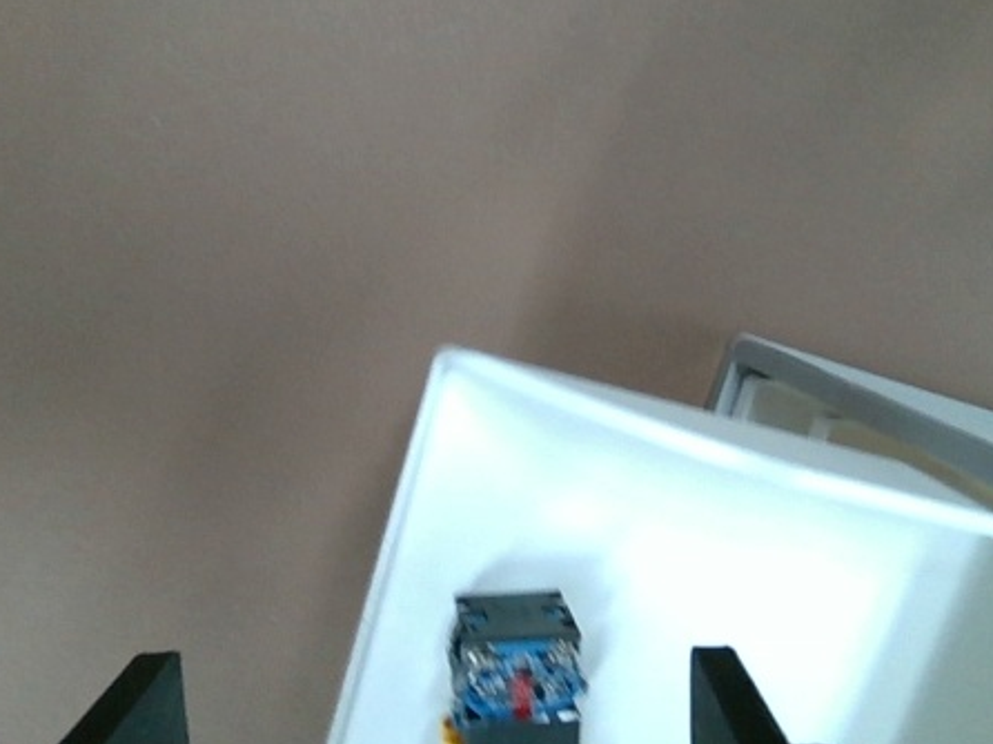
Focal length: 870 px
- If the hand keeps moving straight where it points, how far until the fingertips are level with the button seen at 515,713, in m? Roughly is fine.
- ~0.06 meters
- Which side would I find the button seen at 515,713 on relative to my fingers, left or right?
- right
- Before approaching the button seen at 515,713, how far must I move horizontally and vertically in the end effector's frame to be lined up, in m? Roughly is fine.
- right: 0.02 meters, then down: 0.05 meters
